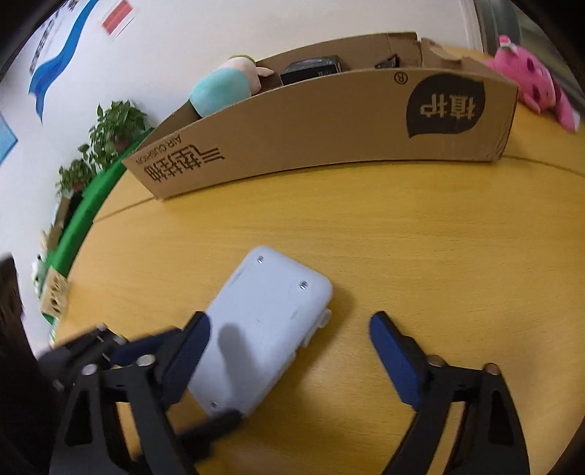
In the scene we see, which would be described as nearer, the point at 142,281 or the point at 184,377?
the point at 184,377

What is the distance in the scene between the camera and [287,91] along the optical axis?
0.132 metres

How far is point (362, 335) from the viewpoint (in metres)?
0.115

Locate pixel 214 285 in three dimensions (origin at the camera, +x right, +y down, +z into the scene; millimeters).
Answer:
(-62, 28, 174)

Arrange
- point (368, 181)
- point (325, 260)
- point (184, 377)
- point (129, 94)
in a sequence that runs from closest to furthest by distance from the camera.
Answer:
point (184, 377)
point (325, 260)
point (368, 181)
point (129, 94)

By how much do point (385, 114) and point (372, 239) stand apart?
94 mm

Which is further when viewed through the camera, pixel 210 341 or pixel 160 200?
pixel 160 200

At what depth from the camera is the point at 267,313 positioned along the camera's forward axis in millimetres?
115

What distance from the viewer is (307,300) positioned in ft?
0.366

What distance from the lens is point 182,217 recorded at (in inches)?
9.70

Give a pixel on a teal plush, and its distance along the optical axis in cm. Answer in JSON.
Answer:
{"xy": [218, 89], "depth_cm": 28.3}

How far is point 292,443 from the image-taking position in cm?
9.4

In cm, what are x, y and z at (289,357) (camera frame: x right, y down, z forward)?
(-0.1, 5.4, 10.5)

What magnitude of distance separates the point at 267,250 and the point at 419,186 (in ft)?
0.412

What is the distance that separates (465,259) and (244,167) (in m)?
0.209

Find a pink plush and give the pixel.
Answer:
(531, 84)

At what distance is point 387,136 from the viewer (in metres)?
0.149

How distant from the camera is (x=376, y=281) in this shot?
0.128m
